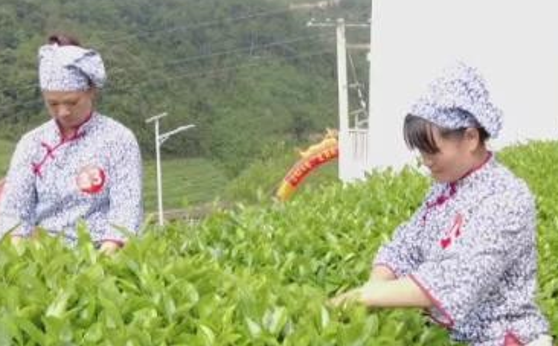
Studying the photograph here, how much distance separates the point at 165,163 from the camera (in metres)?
59.0

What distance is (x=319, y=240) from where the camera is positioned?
4.00 metres

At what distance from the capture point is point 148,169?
180 ft

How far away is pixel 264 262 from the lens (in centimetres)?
358

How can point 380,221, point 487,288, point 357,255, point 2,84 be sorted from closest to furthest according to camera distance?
1. point 487,288
2. point 357,255
3. point 380,221
4. point 2,84

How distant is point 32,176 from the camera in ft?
12.7

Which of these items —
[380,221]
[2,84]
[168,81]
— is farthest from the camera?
[168,81]

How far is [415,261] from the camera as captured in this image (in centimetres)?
292

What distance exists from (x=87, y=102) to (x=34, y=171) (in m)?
0.36

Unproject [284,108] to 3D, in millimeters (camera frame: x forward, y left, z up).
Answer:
(66561, -363, 4387)

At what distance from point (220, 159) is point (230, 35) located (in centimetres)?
1225

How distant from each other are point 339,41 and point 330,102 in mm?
46988

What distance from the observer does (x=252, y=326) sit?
7.53 feet

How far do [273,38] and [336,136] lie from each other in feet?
153

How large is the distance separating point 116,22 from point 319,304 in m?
62.4

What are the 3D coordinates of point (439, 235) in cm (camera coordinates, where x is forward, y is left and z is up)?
(277, -46, -18)

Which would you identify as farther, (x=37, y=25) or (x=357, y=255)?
(x=37, y=25)

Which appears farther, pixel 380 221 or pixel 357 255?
pixel 380 221

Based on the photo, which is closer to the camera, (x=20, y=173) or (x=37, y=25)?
(x=20, y=173)

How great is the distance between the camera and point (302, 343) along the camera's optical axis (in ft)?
7.36

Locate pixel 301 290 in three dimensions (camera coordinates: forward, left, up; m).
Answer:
(2.72, -0.06, -0.33)

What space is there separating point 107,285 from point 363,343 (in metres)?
0.64

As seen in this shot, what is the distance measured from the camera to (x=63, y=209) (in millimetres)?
3886
